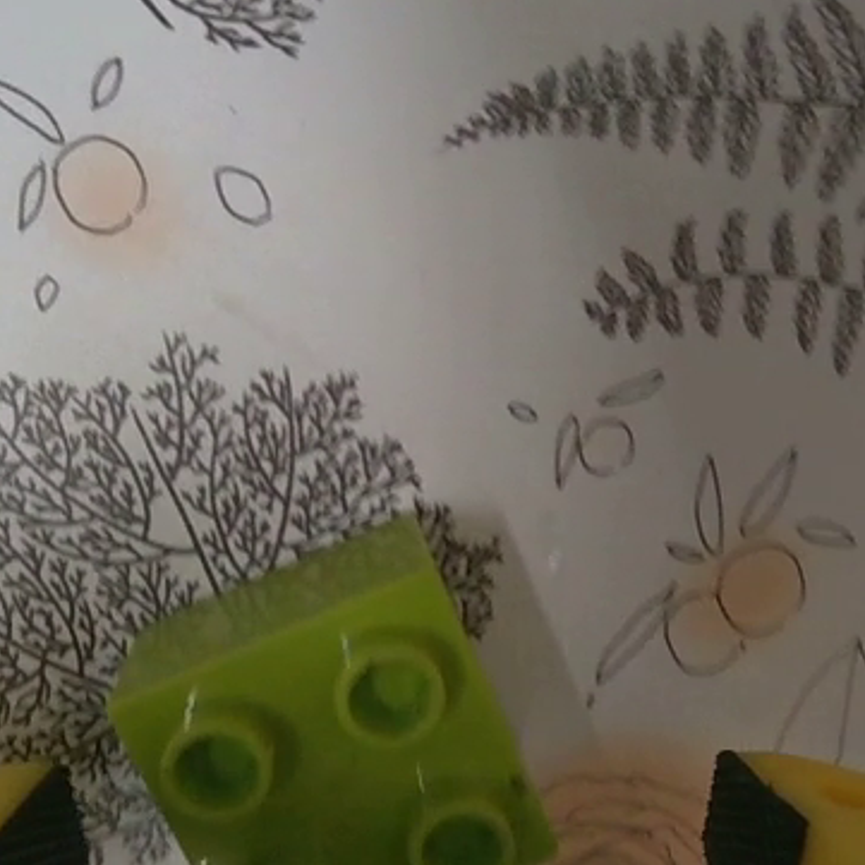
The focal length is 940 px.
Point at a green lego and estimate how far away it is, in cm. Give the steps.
Position in the image: (339, 772)
Edge pixels: (168, 821), (488, 680)
Size in pixels = sqrt((488 - 168)^2 + (821 - 680)^2) = 350 px
True size: about 3.1 cm
Depth = focal length * true size / size in pixels = 940 * 3.1 / 350 = 8.3 cm
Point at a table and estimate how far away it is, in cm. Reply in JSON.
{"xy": [617, 137], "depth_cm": 9.3}
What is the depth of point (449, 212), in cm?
9.3
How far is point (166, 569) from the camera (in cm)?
9.8
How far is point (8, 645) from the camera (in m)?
0.099
